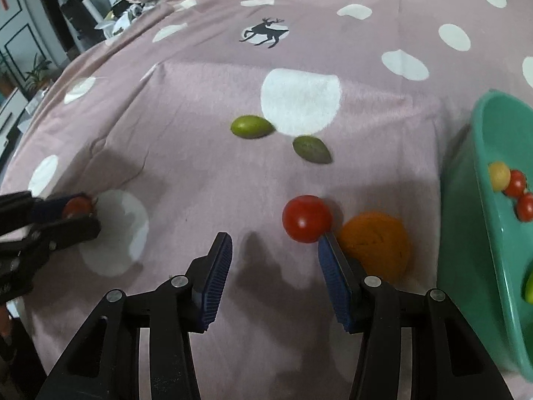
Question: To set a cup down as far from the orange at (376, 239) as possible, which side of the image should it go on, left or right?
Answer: left

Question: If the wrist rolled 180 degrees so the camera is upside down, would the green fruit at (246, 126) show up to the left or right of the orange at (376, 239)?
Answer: right

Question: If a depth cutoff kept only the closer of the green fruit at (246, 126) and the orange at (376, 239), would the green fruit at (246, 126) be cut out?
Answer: yes

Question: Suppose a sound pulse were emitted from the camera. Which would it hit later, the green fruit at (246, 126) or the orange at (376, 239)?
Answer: the green fruit

